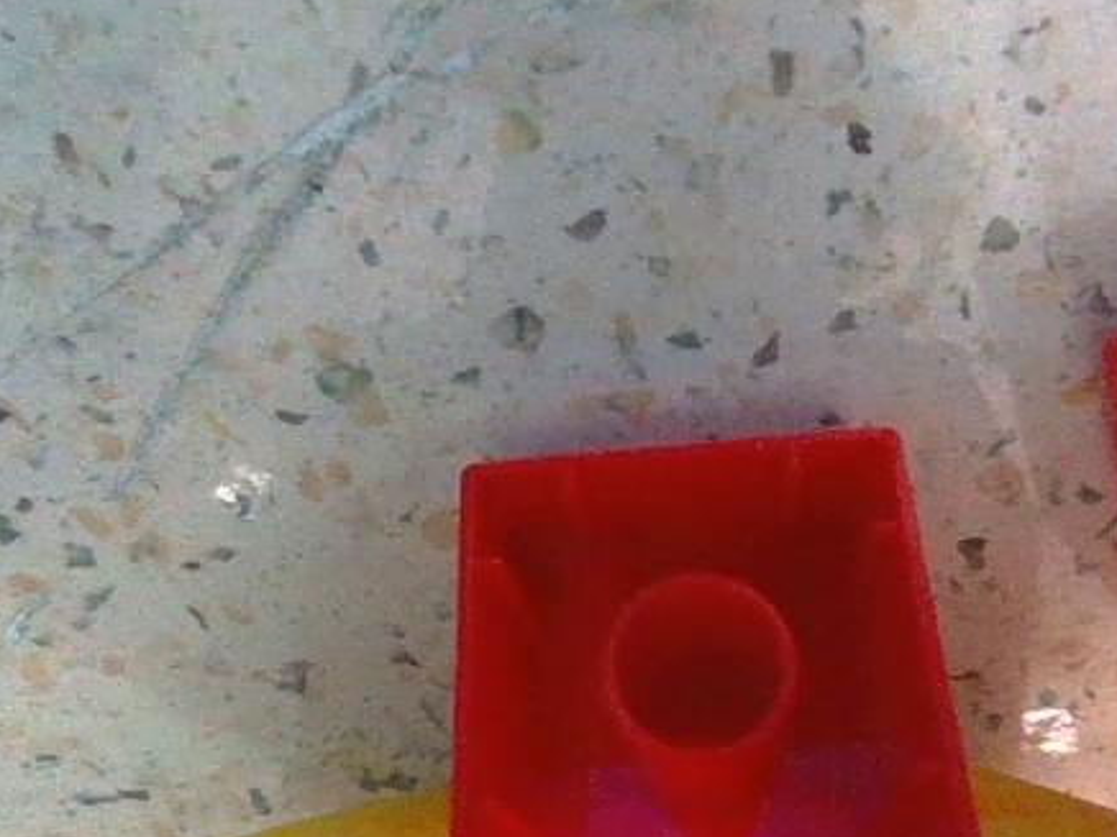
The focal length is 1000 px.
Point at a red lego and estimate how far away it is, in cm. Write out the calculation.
Position in the image: (739, 587)
Endpoints: (457, 709), (944, 665)
Span in the image = sqrt((944 - 457)**2 + (709 - 665)**2) = 489 px
Physical span ~ 3.2 cm
Distance from the camera = focal length * physical span / span in the image = 1000 * 3.2 / 489 = 6.5 cm
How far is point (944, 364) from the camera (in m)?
0.077
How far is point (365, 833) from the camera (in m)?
0.073
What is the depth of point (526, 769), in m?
0.067
